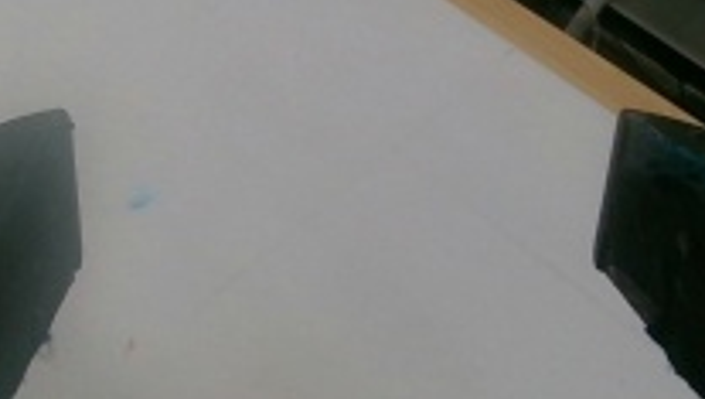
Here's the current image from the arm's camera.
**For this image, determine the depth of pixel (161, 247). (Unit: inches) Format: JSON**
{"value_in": 10.2}

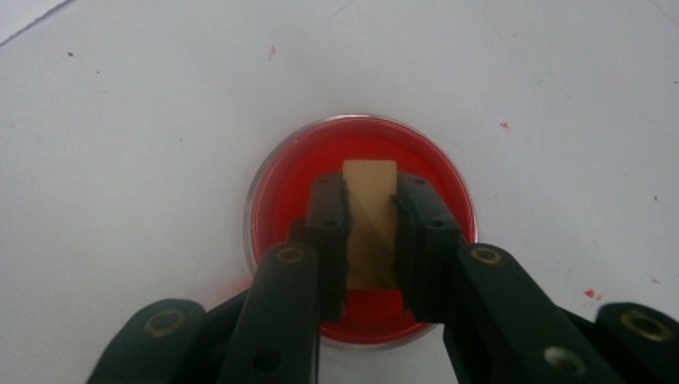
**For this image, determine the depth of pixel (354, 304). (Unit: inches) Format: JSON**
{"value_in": 4.1}

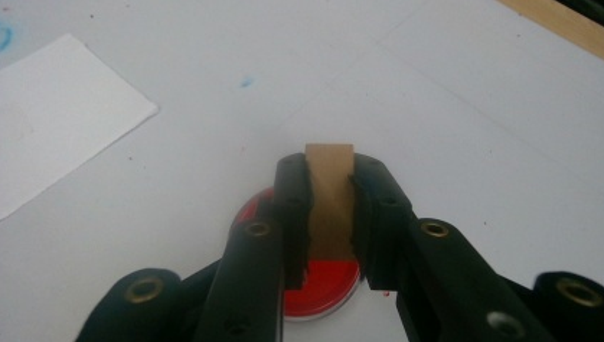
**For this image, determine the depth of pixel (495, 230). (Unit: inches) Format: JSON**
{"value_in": 8.4}

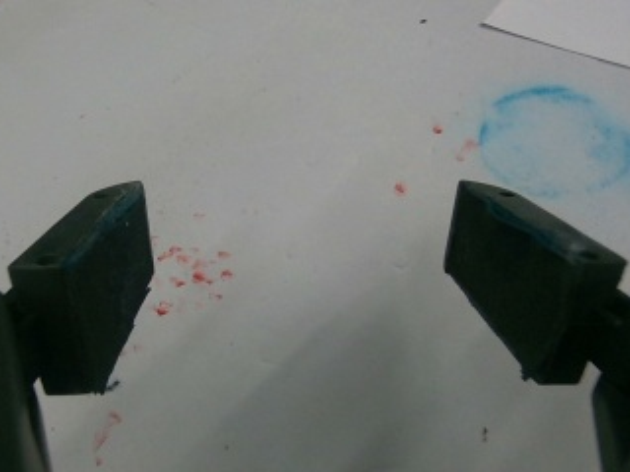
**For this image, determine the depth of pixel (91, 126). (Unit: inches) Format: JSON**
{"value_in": 8.1}

